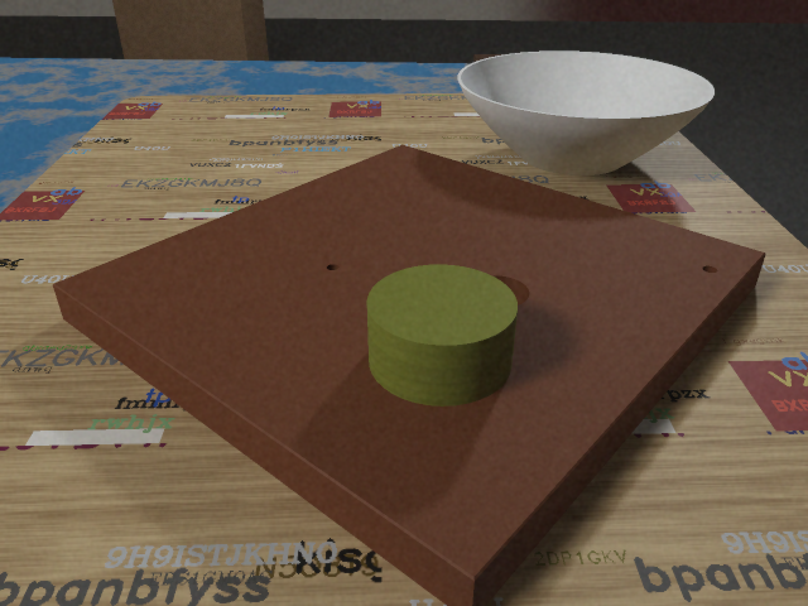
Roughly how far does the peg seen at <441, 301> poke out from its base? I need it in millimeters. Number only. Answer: 21
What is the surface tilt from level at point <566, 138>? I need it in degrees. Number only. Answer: 52
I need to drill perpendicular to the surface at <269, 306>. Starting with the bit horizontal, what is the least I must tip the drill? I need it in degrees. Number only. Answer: 90
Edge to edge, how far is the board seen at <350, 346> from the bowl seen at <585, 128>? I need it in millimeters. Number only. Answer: 26
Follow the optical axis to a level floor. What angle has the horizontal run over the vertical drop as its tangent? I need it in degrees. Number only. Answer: 58
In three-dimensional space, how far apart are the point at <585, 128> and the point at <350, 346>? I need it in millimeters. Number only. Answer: 176
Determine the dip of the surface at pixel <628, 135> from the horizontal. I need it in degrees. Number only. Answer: 53
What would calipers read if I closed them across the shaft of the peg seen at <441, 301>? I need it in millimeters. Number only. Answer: 43
